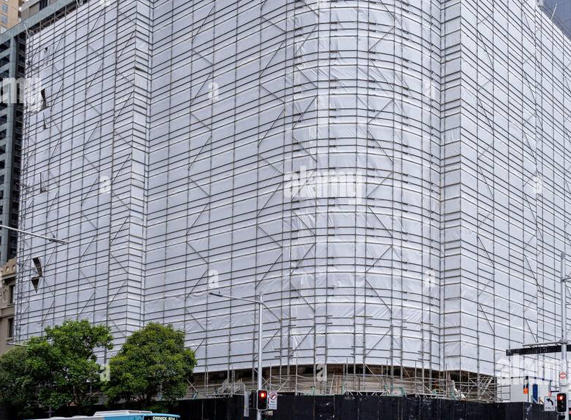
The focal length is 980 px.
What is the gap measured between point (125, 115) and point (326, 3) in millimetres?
17813

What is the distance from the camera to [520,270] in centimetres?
6485

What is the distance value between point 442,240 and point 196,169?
17020 mm

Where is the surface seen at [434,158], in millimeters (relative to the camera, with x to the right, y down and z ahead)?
(9141, -3174, 59697)

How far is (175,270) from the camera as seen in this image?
64.4 metres

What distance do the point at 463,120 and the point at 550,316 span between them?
17.2 m

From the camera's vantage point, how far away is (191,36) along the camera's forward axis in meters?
67.7

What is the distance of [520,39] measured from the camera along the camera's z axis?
231 ft

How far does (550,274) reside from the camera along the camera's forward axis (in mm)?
69284

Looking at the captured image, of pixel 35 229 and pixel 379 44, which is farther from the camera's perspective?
pixel 35 229

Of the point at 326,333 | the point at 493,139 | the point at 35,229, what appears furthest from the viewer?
the point at 35,229

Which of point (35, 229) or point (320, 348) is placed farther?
point (35, 229)

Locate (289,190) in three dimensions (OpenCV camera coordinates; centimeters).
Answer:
(22, -116, 5714)

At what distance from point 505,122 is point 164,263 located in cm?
2497

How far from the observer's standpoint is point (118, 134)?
69116mm

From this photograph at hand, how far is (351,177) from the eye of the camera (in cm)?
5579

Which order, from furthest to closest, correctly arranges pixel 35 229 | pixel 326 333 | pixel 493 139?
pixel 35 229 → pixel 493 139 → pixel 326 333

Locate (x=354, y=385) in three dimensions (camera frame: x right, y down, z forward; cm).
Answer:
(377, 962, 5343)

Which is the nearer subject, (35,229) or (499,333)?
(499,333)

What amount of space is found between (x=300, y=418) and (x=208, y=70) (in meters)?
26.2

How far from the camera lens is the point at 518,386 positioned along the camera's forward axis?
59.3 m

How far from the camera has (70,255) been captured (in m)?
71.2

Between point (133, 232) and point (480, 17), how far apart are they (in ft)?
89.8
